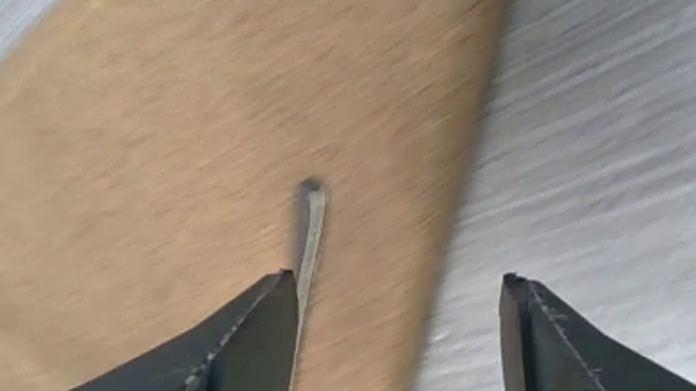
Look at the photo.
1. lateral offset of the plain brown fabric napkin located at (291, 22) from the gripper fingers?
Laterally, the plain brown fabric napkin lies away from the gripper tips by 35 mm to the left.
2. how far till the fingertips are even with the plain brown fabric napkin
The fingertips would draw even with the plain brown fabric napkin after a forward move of 104 mm.
